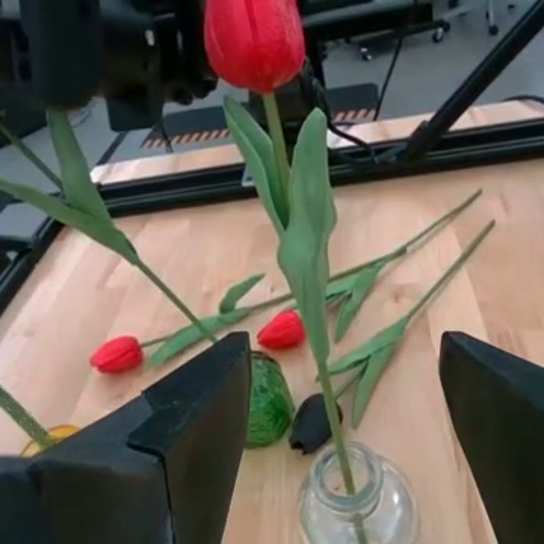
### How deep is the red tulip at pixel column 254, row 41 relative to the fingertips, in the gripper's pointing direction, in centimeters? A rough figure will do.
8 centimeters

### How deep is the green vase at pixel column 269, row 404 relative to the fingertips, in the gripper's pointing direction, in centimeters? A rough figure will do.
22 centimeters

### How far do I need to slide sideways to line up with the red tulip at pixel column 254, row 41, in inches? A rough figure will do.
1 inch to the left

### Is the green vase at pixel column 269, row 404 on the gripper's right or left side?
Left

